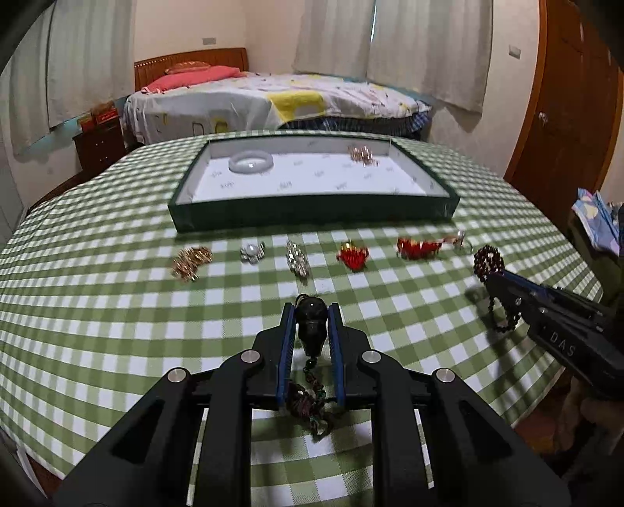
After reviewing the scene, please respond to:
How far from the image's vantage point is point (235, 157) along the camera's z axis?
0.344 meters

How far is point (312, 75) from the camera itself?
1738 mm

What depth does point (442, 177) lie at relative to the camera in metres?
0.388

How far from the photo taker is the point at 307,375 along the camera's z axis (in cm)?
12.7

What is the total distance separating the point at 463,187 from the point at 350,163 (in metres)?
0.217

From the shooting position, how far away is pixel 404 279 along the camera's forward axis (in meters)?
0.198

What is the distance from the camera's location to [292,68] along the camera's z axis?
184.0 centimetres

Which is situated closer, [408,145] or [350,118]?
[408,145]

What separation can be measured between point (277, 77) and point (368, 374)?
6.276 feet

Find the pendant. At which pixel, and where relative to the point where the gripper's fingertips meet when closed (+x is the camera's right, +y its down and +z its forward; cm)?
(311,326), offset (0.0, 0.0, -2.2)

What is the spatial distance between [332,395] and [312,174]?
0.926ft

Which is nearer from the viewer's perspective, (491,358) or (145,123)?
(491,358)

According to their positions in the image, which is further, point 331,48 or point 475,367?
point 331,48

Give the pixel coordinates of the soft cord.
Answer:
(310,402)

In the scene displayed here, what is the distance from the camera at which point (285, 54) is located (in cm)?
185.3

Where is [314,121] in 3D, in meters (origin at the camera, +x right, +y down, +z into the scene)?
(0.007, -0.408, 0.679)

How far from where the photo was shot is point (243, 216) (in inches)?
8.75

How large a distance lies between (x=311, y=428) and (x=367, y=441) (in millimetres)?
34

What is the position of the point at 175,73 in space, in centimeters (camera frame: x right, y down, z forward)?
(-124.1, -161.0, 144.8)
